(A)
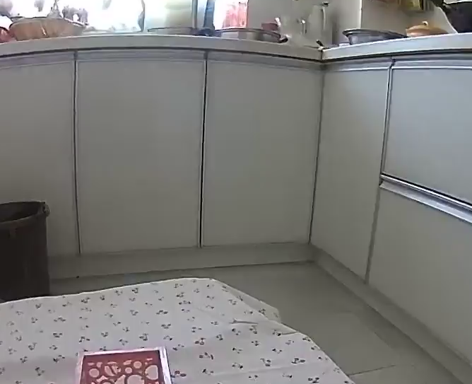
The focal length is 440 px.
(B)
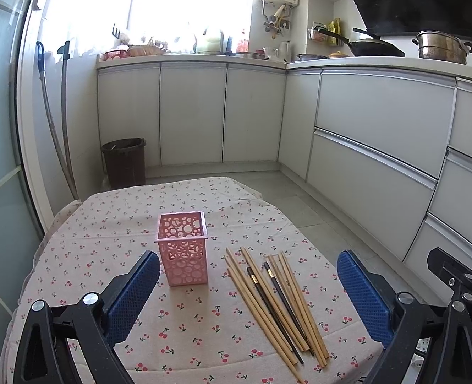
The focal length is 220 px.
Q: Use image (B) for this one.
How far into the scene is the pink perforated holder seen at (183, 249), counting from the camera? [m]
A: 0.31
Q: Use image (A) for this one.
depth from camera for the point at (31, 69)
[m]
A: 1.20
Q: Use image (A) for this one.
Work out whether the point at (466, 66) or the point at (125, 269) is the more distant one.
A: point at (125, 269)
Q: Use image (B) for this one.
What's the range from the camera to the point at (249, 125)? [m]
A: 1.40
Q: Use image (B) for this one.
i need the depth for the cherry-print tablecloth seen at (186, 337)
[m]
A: 0.25
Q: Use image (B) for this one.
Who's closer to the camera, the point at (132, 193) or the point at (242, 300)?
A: point at (242, 300)
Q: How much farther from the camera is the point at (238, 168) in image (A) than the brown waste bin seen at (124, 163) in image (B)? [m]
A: 0.45
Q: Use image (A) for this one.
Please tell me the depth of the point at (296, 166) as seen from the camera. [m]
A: 1.52
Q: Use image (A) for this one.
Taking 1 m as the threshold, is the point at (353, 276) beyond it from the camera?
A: Yes.
